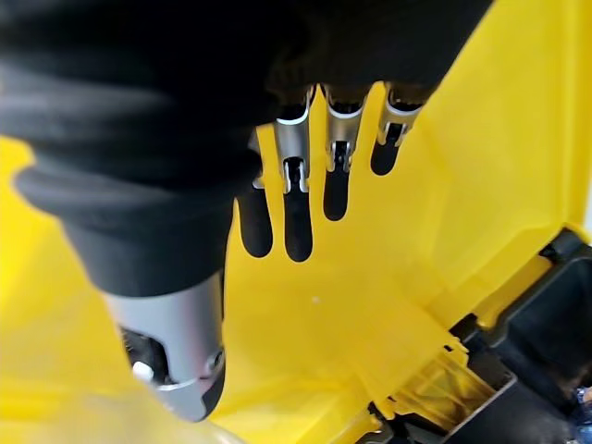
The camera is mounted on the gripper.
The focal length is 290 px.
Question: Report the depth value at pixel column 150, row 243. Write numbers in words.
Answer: six centimetres

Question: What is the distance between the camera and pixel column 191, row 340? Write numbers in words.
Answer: eight centimetres

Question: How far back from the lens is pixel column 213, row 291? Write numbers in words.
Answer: eight centimetres

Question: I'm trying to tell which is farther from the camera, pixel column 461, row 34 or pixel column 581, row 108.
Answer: pixel column 581, row 108

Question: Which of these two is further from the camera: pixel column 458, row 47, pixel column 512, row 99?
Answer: pixel column 512, row 99

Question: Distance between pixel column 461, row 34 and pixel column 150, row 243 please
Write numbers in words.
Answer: eight centimetres

